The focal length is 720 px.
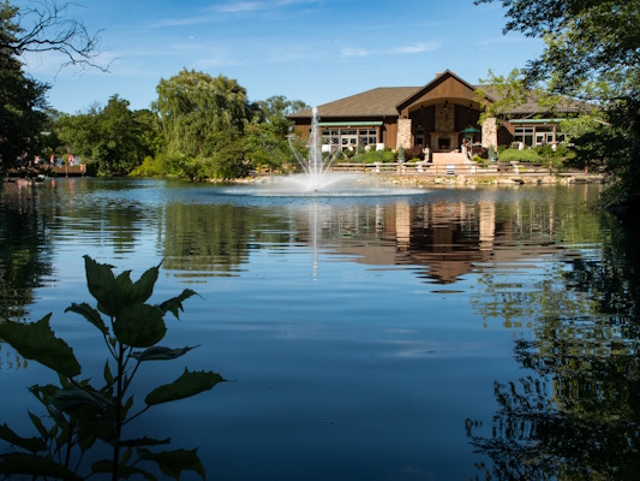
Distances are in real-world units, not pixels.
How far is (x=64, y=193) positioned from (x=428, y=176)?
25115 millimetres

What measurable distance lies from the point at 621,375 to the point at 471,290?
12.6ft

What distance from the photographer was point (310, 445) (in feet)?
12.9

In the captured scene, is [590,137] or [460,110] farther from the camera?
[460,110]

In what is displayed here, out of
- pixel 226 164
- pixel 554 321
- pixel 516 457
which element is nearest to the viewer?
pixel 516 457

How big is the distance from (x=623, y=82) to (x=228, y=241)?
14.7m

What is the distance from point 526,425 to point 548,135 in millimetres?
63449

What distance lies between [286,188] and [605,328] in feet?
118

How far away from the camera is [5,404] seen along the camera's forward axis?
462cm

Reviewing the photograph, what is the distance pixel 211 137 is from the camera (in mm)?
59812

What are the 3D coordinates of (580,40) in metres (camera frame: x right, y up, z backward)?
(6.52, 5.01, -18.12)

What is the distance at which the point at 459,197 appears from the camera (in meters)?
33.3

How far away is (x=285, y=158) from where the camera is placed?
56817mm

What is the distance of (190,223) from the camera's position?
65.9 feet

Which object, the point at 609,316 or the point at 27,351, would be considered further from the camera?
the point at 609,316

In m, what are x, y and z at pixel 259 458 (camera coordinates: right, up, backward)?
(-0.31, -1.14, -3.76)

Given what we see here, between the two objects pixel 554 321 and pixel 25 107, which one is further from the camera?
pixel 25 107

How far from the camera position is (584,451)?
3.81m

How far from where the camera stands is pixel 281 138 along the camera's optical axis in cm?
5794

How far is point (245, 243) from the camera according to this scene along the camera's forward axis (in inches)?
583

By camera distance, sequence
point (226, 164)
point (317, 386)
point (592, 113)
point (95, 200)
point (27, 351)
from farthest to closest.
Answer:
point (226, 164) → point (95, 200) → point (592, 113) → point (317, 386) → point (27, 351)

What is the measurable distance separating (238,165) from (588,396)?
54009 mm

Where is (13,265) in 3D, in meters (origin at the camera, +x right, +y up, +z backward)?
(-4.90, -0.39, -11.47)
